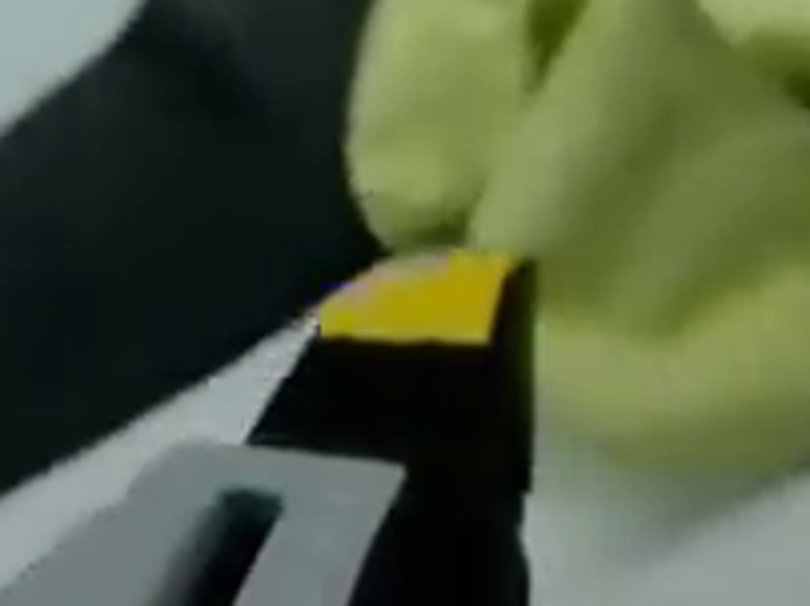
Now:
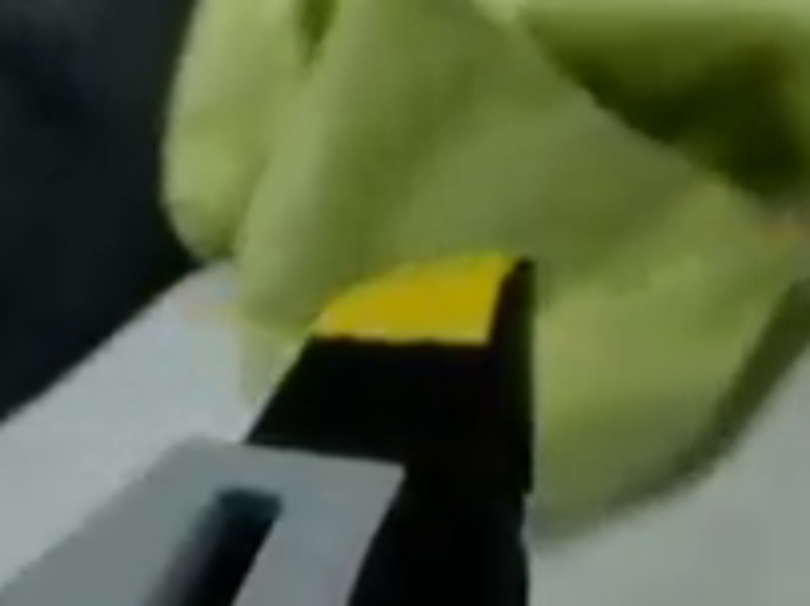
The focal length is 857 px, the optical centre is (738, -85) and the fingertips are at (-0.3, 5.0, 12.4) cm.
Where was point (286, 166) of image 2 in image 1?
[525, 166]
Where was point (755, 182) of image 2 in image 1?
out of view
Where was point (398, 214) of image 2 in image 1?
[642, 213]
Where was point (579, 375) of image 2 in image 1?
[785, 353]
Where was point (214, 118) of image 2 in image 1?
[407, 121]
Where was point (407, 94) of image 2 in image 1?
[652, 105]
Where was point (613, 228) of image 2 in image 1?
out of view
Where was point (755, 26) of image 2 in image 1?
out of view
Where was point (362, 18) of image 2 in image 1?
[616, 36]
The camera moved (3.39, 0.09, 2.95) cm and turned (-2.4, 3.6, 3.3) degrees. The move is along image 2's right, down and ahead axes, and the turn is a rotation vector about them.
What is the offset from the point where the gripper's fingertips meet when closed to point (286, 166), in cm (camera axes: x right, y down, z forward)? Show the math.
Same point in image 1: (525, 166)
Lens distortion: too large to triangulate
Depth by eye ≈ 14.1 cm
Right of the camera ≈ -8.6 cm
Down from the camera ≈ 4.8 cm
From the fingertips = (right, down, depth) − fingertips = (-8.6, 4.8, 14.1) − (-0.3, 5.0, 12.4) = (-8.3, -0.2, 1.7) cm
Would closing now pinch that exact spot? no
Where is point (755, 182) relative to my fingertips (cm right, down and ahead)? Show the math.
Same point in image 1: out of view, so can't triangulate
Depth by eye ≈ 18.3 cm
Right of the camera ≈ 0.4 cm
Down from the camera ≈ 5.9 cm
From the fingertips = (right, down, depth) − fingertips = (0.4, 5.9, 18.3) − (-0.3, 5.0, 12.4) = (0.7, 0.9, 5.9) cm
Would closing now pinch that exact spot? no
